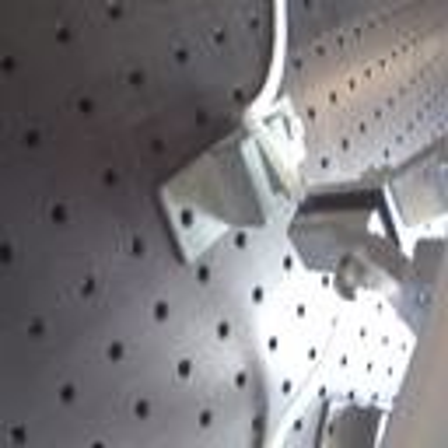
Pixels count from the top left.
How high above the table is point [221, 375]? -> Approximately 0.000m.
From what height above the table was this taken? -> Approximately 0.144m.
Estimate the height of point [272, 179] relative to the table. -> Approximately 0.017m.
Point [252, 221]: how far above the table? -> Approximately 0.021m.
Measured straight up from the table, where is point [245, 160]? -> Approximately 0.028m.
